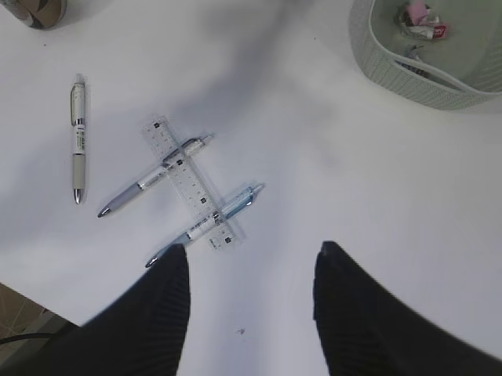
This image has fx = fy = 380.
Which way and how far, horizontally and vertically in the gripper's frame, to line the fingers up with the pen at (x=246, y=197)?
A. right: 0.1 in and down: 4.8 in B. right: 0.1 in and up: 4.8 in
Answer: A. right: 0.1 in and down: 4.8 in
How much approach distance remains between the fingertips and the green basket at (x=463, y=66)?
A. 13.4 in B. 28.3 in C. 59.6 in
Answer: A. 13.4 in
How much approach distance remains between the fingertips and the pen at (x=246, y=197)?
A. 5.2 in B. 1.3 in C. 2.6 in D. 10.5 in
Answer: D. 10.5 in
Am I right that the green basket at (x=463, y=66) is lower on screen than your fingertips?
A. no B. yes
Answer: A. no
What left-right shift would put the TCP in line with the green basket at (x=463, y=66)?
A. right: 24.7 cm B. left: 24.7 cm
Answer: A. right: 24.7 cm
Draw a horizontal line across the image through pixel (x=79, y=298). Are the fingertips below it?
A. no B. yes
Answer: A. no
